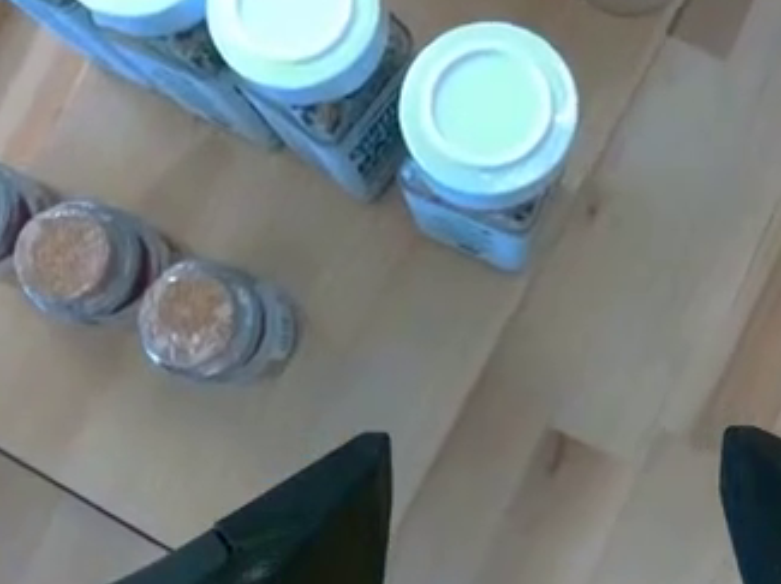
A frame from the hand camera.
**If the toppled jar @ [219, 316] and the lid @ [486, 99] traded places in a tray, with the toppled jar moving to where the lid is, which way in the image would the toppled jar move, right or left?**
right

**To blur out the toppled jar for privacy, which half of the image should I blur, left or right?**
left

